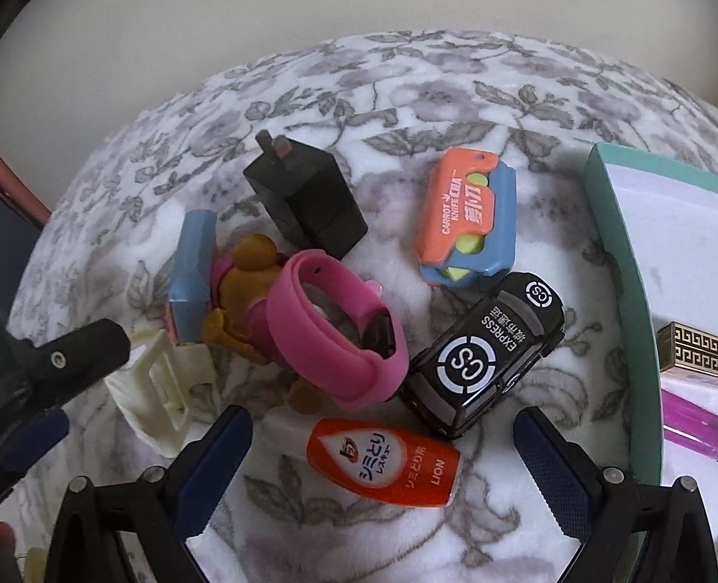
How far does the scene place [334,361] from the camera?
3.15 inches

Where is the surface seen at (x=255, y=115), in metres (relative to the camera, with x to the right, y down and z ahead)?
(-0.096, -0.163, 0.246)

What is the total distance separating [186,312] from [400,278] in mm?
93

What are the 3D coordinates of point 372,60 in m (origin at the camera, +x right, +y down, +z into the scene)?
(0.008, -0.229, 0.249)

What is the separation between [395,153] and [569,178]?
4.04 inches

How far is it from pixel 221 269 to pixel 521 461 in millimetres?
141

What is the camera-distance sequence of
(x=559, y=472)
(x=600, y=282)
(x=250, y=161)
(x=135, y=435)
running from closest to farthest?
1. (x=559, y=472)
2. (x=600, y=282)
3. (x=135, y=435)
4. (x=250, y=161)

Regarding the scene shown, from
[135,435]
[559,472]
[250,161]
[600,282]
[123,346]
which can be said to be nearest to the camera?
[559,472]

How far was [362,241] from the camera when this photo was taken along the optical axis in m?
0.15

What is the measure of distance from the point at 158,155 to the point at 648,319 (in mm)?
418

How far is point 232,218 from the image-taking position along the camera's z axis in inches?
7.25

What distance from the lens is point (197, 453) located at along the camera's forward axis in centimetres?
7.4

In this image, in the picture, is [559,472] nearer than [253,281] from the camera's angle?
Yes

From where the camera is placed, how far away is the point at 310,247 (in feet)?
0.46

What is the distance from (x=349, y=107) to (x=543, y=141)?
0.459 ft

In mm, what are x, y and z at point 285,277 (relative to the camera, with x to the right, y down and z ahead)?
(-22, -4, 93)

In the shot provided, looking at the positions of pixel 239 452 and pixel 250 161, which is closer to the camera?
pixel 239 452

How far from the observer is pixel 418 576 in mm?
81

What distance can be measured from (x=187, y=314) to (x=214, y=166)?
0.16 m

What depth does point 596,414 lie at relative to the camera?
0.300 ft

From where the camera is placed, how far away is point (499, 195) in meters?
0.12

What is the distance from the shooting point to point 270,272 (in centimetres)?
11.7
